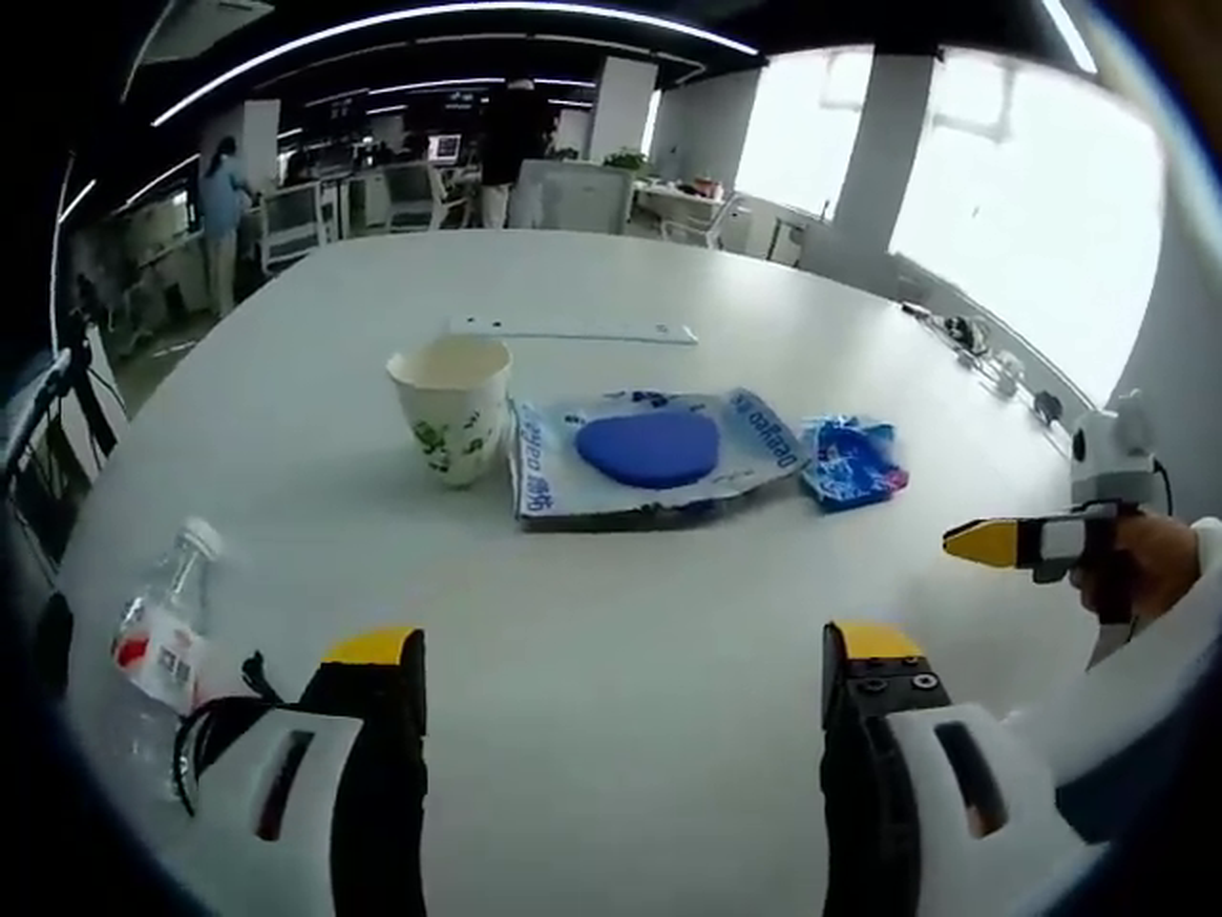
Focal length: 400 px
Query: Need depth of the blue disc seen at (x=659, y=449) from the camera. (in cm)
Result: Roughly 28.5 centimeters
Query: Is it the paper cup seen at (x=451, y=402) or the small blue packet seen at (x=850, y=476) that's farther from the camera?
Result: The small blue packet
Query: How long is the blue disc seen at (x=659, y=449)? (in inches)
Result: Roughly 4.0 inches
